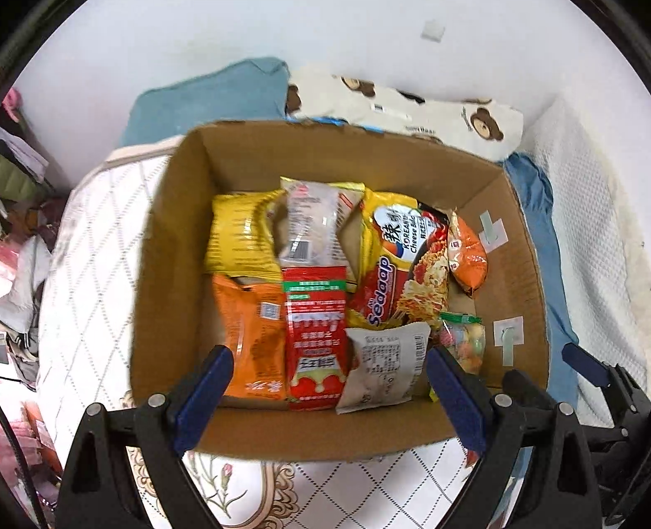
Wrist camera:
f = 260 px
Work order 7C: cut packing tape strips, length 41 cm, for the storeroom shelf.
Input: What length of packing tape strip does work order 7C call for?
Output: 41 cm
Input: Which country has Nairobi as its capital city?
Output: Nairobi is the capital of Kenya.
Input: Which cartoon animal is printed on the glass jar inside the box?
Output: There is no glass jar in the box; it holds snack-style packets.
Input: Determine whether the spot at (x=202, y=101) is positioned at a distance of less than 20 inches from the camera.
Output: no
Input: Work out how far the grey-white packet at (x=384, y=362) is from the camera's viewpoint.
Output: 7.4 inches
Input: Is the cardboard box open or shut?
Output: Open
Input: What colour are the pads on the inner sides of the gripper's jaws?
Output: Dark blue
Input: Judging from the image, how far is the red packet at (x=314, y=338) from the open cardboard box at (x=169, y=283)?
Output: 5.1 inches
